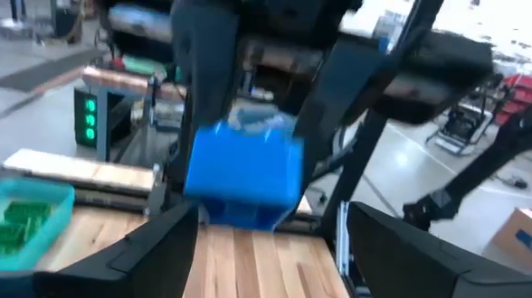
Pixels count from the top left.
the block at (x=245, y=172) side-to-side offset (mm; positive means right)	-12
